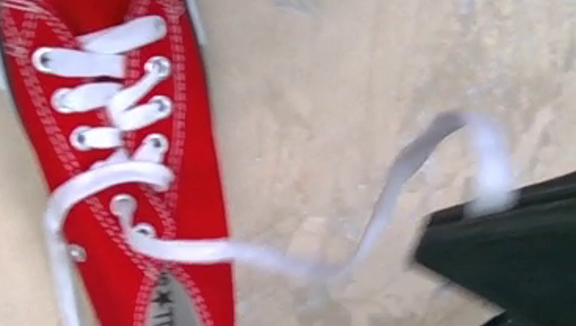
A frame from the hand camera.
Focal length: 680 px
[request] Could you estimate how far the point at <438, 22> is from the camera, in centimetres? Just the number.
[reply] 40.3
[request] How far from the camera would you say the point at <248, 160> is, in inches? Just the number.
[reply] 13.9
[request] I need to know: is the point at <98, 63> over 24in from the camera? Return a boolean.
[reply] false
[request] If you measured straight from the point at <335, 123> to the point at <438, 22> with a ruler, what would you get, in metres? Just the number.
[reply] 0.088
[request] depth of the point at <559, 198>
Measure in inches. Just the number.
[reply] 6.9
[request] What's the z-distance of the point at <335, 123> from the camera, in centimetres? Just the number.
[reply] 37.7
